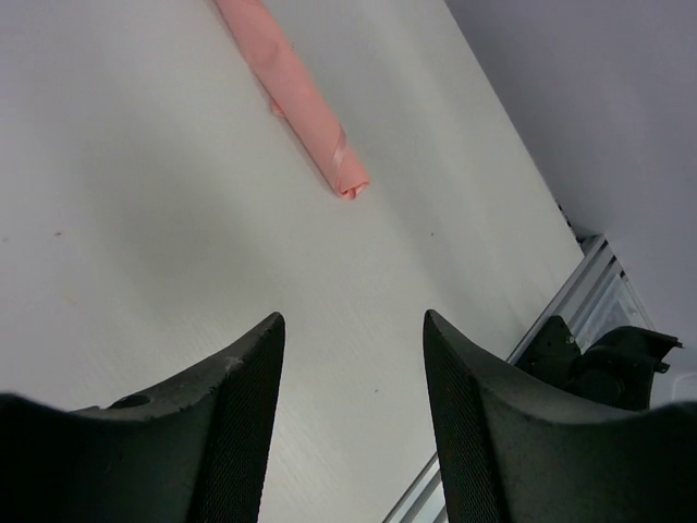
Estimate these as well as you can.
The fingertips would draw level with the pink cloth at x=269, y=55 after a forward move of 31.1 centimetres.
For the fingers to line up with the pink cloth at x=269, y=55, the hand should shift 7.5 centimetres to the left.
